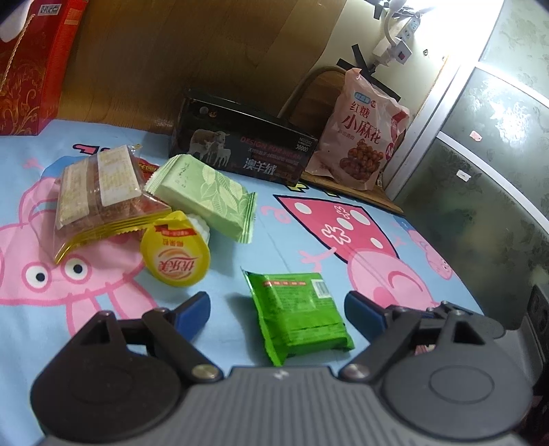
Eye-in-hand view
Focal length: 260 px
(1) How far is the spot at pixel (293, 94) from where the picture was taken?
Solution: 45.7 centimetres.
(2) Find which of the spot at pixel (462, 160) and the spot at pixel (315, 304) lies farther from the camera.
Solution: The more distant is the spot at pixel (462, 160).
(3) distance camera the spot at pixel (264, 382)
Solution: Its depth is about 5.6 centimetres.
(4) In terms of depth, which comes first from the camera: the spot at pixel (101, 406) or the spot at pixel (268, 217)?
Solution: The spot at pixel (101, 406) is nearer.
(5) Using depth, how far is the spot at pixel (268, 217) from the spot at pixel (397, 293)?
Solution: Looks like 18.0 centimetres.
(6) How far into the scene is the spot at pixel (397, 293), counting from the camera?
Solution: I'd say 28.2 centimetres.
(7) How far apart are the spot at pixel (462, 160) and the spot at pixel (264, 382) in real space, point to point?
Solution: Just about 71.7 centimetres.
